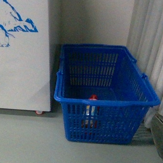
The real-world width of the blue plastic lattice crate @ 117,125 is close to 32.9 centimetres.
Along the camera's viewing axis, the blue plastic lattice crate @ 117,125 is 70.2 centimetres out.
